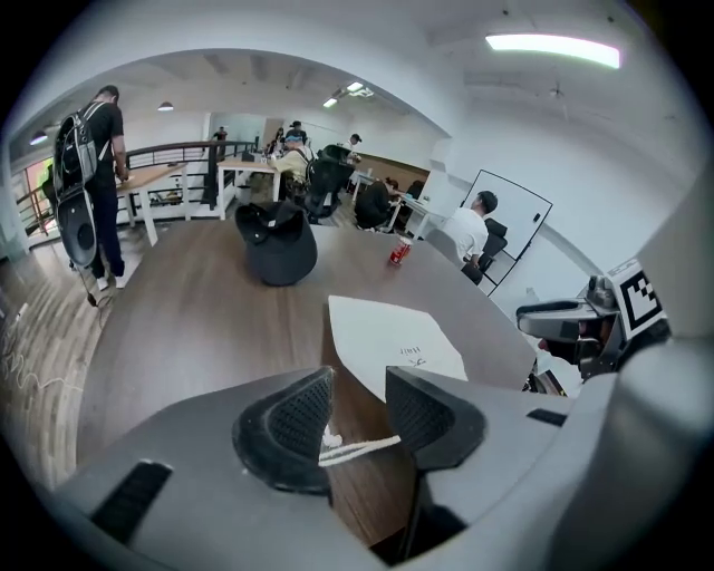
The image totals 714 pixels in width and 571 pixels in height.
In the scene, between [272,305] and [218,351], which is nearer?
[218,351]

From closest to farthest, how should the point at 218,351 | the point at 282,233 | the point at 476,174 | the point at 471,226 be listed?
1. the point at 218,351
2. the point at 282,233
3. the point at 471,226
4. the point at 476,174

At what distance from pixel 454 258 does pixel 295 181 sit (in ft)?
6.316

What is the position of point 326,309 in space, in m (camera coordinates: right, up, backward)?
(-0.064, -0.052, -0.339)

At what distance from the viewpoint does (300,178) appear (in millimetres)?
1743

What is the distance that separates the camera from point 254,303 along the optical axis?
29.2cm

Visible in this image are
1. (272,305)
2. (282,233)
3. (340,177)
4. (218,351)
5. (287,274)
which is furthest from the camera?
(340,177)

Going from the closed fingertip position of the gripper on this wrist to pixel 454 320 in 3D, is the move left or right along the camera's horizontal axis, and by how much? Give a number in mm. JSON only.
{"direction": "right", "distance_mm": 272}

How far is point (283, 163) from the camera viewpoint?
1574 millimetres

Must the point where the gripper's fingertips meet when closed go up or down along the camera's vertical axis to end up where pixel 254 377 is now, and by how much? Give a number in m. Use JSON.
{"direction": "down", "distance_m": 0.080}

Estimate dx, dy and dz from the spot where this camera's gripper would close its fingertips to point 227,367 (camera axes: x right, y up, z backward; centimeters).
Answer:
(-19.7, -6.8, -8.3)

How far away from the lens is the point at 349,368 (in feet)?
0.808

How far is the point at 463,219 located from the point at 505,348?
145.6cm

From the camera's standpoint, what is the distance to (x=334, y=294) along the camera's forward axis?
0.377 metres

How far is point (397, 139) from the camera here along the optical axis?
355.6cm

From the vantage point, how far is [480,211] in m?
1.407

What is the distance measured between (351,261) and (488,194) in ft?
5.791

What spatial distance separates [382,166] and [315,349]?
214.02 inches

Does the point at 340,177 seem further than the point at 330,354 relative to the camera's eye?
Yes

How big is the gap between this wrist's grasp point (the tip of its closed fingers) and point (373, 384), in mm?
162

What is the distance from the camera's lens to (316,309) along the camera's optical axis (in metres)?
0.331

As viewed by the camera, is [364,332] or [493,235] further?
[493,235]

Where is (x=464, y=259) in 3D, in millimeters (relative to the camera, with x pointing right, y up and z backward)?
(1132, 264, -1593)

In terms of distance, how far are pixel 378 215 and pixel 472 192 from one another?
156.2 centimetres

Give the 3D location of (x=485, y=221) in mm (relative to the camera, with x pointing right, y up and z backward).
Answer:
(1798, 882, -1941)

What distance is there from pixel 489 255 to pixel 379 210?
1.727 metres

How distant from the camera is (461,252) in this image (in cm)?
148.5
